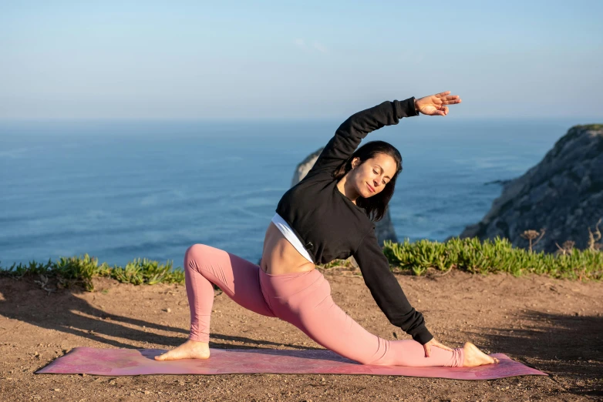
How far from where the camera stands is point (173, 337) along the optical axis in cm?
562

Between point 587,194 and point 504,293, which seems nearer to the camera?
point 504,293

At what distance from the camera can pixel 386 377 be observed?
4082mm

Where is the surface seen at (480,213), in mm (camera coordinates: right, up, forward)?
(23853, -1693, 77000)

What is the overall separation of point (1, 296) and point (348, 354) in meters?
4.41

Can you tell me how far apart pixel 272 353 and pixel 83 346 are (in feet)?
5.23

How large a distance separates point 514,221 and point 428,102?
1264 inches

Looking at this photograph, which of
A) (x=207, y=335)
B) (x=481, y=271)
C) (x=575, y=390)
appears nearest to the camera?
(x=575, y=390)

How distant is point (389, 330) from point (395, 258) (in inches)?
101

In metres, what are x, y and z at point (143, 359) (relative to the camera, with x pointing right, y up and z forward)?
(-1.23, -1.23, 4.51)

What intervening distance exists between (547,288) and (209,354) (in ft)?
17.6

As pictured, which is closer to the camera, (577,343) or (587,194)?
(577,343)

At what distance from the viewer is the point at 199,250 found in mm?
4223

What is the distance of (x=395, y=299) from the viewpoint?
396 cm

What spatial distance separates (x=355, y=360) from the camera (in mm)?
4211

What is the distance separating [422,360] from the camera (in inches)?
169

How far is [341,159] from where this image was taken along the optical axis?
13.1 ft

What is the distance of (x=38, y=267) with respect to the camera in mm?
7051

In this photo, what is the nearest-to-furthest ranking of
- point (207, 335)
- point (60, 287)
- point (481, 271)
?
point (207, 335) → point (60, 287) → point (481, 271)

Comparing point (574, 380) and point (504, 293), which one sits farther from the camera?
point (504, 293)

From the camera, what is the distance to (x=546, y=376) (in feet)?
13.6

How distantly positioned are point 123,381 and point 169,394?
45 centimetres

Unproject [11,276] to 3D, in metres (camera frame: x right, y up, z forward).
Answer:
(-3.48, -0.90, 6.95)
